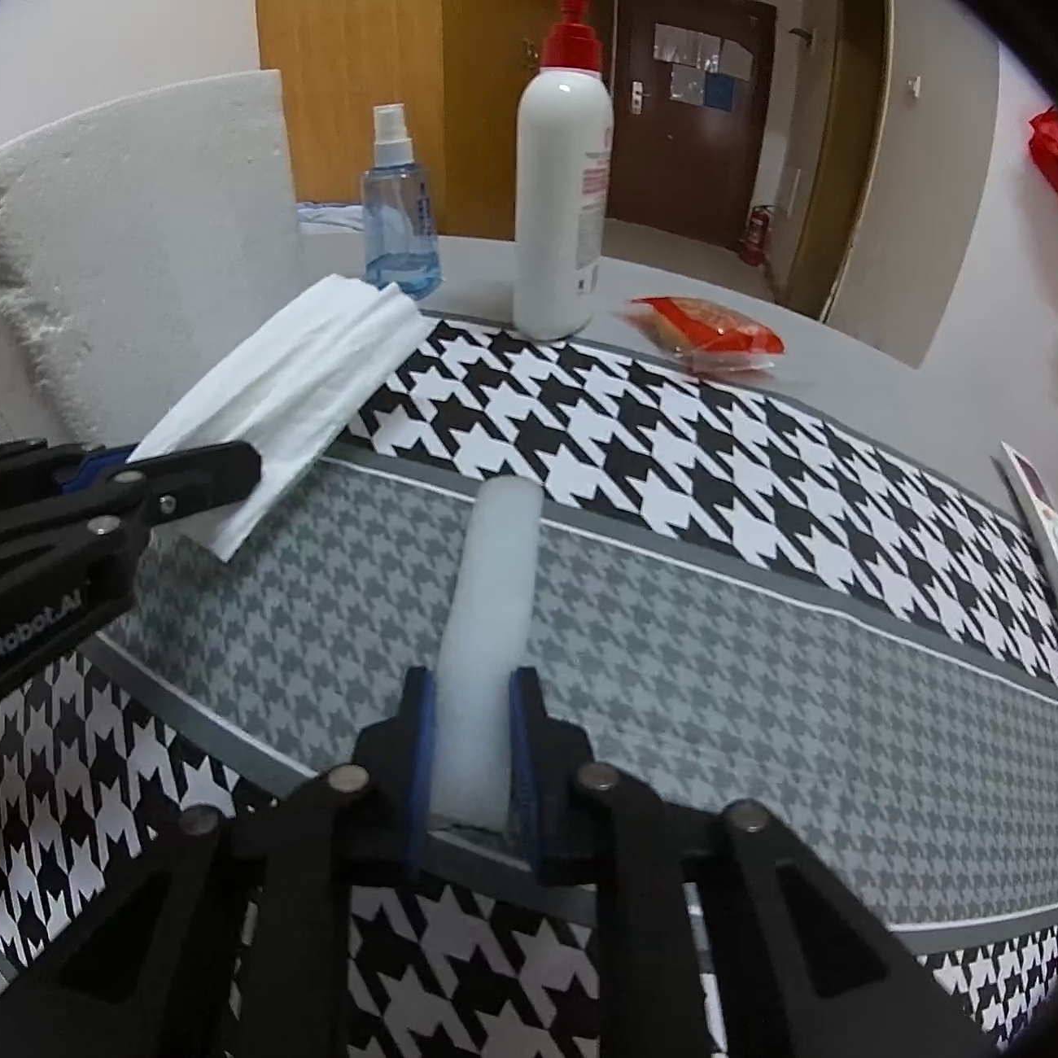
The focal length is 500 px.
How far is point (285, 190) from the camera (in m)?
0.19
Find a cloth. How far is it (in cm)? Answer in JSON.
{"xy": [794, 650], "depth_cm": 13.4}
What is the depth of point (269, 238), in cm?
19.4
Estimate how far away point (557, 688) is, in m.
0.13
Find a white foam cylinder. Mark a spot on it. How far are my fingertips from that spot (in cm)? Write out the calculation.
Where the fingertips would meet: pixel (474, 691), depth ~ 12.9 cm
White foam cylinder: pixel (490, 588), depth ~ 13.9 cm
Ahead = object depth - fingertip depth = 13.9 - 12.9 = 1.0 cm
Right of the fingertips ~ 0.5 cm
Down from the fingertips ~ -2.7 cm
Distance = sqrt(ahead**2 + right**2 + down**2) = sqrt(1.0**2 + 0.5**2 + (-2.7)**2) = 2.9 cm
